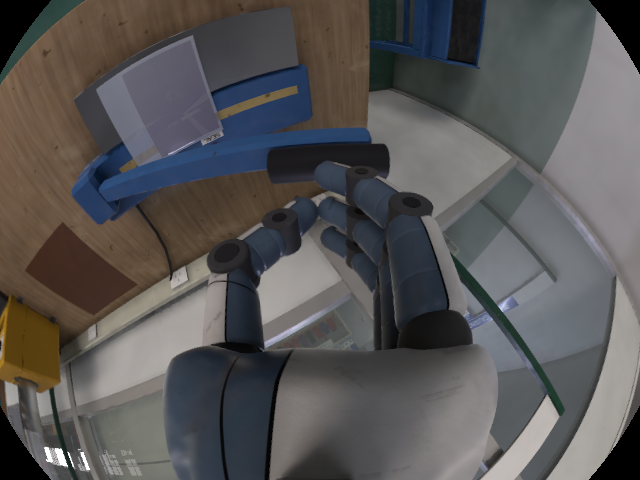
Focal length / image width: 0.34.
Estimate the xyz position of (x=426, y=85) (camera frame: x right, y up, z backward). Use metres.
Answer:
(0.766, 1.112, -1.152)

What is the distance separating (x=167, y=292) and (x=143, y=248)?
0.479 ft

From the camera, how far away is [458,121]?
1068mm

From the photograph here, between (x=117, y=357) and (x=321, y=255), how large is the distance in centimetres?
77.2

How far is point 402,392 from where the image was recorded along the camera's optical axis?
0.026m

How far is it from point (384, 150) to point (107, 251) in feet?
2.006

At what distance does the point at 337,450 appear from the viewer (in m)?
0.019

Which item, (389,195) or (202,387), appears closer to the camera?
(202,387)

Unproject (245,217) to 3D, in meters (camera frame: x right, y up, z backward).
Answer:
(-0.199, 0.060, -0.556)

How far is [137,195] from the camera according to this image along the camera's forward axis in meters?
0.287

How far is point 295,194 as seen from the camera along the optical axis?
1.962ft

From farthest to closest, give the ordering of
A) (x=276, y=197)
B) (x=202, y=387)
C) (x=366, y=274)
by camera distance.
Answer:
(x=276, y=197)
(x=366, y=274)
(x=202, y=387)

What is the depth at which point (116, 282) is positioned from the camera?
414 millimetres

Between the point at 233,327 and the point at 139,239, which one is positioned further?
the point at 139,239

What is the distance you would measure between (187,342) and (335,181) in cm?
59.1

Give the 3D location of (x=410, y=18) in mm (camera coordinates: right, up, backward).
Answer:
(626, 1532, -838)

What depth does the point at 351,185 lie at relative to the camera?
0.324ft

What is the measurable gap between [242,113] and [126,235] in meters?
0.386

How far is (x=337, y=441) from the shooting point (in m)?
0.020

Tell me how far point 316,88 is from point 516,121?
1231 mm

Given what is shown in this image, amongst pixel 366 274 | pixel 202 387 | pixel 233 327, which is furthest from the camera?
pixel 366 274

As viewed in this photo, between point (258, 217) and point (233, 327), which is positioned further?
point (258, 217)

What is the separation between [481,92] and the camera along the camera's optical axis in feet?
2.742
